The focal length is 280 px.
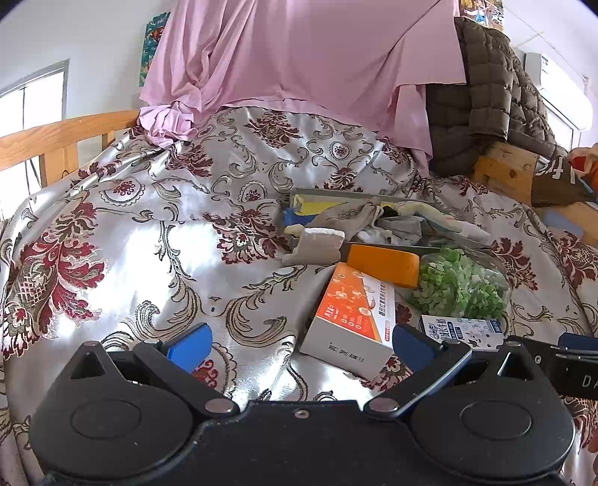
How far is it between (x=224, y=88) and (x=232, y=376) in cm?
106.9

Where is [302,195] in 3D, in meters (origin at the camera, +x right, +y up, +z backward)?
(0.001, 0.139, -0.611)

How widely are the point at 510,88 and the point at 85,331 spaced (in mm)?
1115

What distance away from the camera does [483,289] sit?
0.32 m

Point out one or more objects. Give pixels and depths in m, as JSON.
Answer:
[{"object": "grey sock", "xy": [351, 219], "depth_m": 0.413}, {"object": "orange block", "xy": [382, 263], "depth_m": 0.338}, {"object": "striped pastel sock", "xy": [415, 209], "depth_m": 0.417}, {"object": "orange-and-white box", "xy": [353, 321], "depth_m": 0.240}, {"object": "grey tray", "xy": [336, 194], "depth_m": 0.631}]

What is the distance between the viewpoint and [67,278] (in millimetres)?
183

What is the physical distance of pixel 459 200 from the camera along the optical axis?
2.170 feet

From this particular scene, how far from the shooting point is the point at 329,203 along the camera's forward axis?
61.5 centimetres

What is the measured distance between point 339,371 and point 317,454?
0.649ft

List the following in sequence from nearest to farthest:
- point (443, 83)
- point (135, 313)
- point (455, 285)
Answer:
point (135, 313), point (455, 285), point (443, 83)

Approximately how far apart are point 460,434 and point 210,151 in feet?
2.29

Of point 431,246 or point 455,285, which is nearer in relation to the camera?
point 455,285

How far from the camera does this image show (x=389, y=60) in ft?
2.99

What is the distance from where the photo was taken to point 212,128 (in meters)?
0.71

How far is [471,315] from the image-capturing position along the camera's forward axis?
0.31m

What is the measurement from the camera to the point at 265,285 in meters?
0.32

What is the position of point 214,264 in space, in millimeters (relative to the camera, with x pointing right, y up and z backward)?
(-111, -7, -342)

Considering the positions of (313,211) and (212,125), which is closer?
(313,211)
